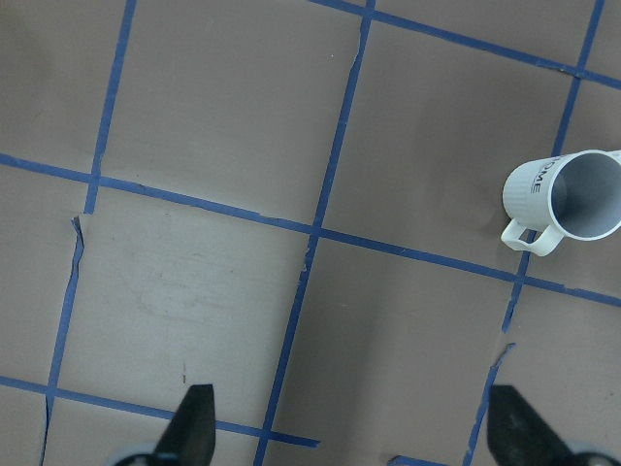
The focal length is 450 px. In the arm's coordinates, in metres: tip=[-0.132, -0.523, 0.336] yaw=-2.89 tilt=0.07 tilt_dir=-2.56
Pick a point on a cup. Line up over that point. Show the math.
Cup: at (564, 196)
Spot straight below the gripper: (305, 261)
Error right in the picture ≈ 0.290 m
Error up in the picture ≈ 0.068 m
Picture right, in the arm's axes = (cos(yaw), sin(yaw)) = (cos(-2.89), sin(-2.89)) = (-0.969, -0.249)
Picture up, in the arm's axes = (-sin(yaw), cos(yaw)) = (0.249, -0.969)
Move = error right × picture right + error up × picture up = 0.290 × (-0.969, -0.249) + 0.068 × (0.249, -0.969) = (-0.264, -0.138) m
New position = tip + move = (-0.132, -0.523) + (-0.264, -0.138) = (-0.396, -0.661) m
Distance to move = √((-0.264)² + (-0.138)²) = 0.298 m
Lined up before moving (within 0.02 m)? 0.298 ≥ 0.02, so no
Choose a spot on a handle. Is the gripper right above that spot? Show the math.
Handle: at (550, 237)
Spot straight below the gripper: (305, 261)
Error right in the picture ≈ 0.227 m
Error up in the picture ≈ 0.031 m
Picture right, in the arm's axes = (cos(yaw), sin(yaw)) = (cos(-2.89), sin(-2.89)) = (-0.969, -0.249)
Picture up, in the arm's axes = (-sin(yaw), cos(yaw)) = (0.249, -0.969)
Move = error right × picture right + error up × picture up = 0.227 × (-0.969, -0.249) + 0.031 × (0.249, -0.969) = (-0.212, -0.087) m
New position = tip + move = (-0.132, -0.523) + (-0.212, -0.087) = (-0.344, -0.610) m
Distance to move = √((-0.212)² + (-0.087)²) = 0.229 m
Lined up (within 0.02 m)? 0.229 ≥ 0.02, so no
